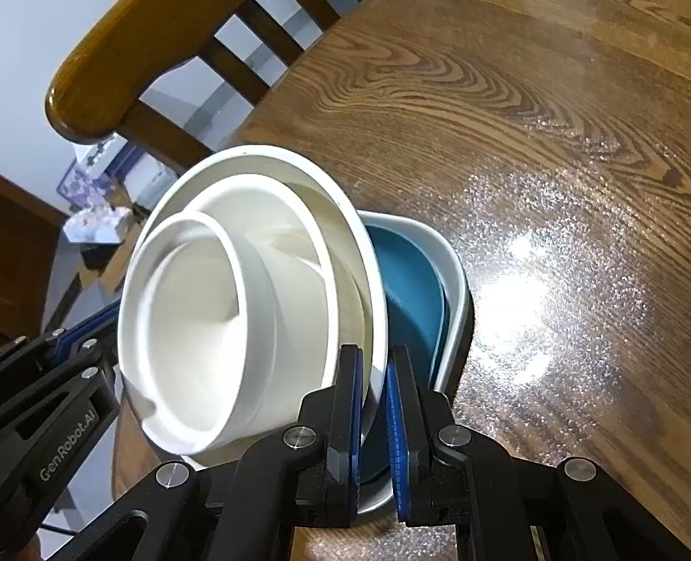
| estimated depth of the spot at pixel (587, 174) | 0.192m |
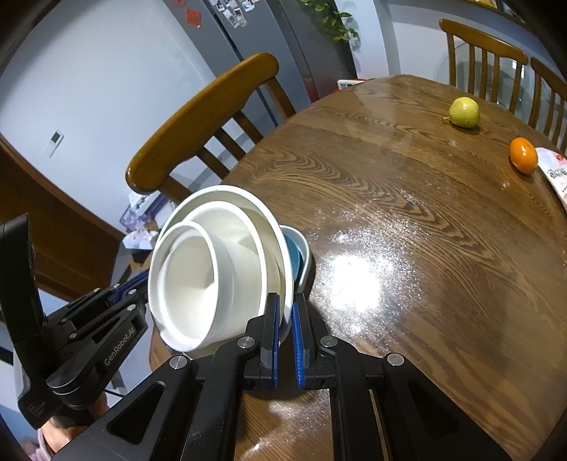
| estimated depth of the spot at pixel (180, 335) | 0.138m |
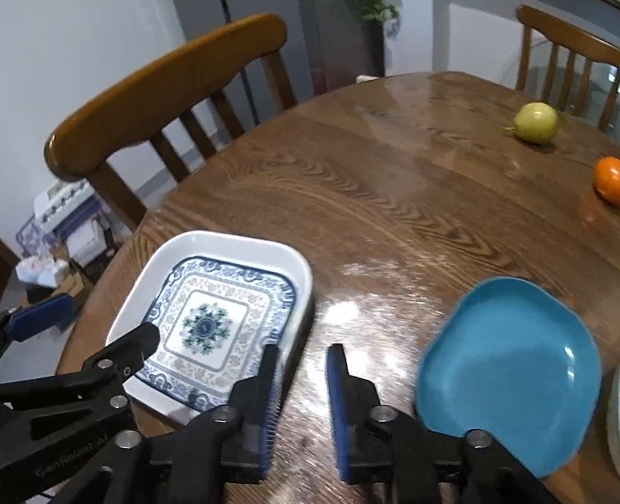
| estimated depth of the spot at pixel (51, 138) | 0.258m |
